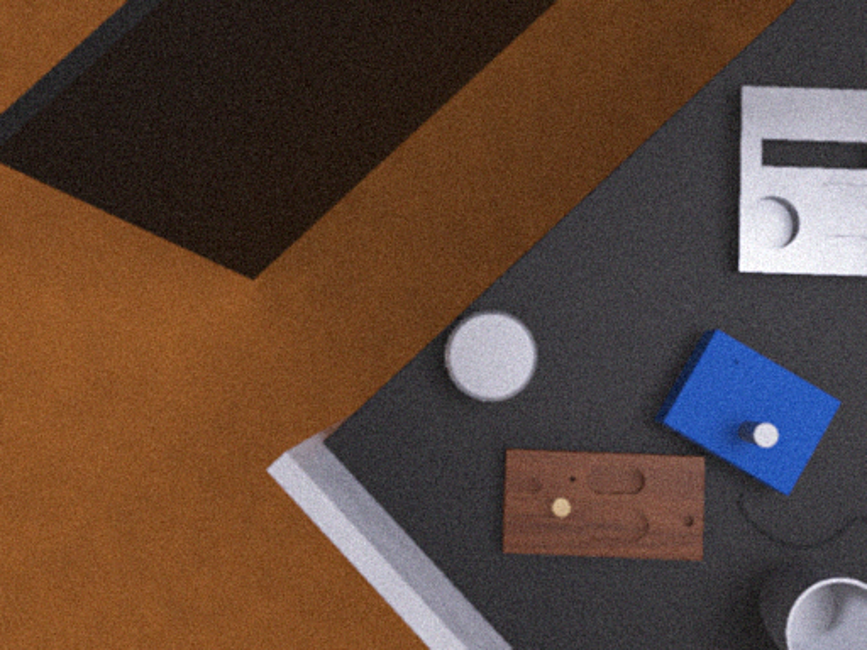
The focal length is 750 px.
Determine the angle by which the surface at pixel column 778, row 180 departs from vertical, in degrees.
90
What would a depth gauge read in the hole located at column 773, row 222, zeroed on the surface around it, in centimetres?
1.7
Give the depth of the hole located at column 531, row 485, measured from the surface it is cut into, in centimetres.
0.5
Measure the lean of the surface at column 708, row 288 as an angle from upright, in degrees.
90
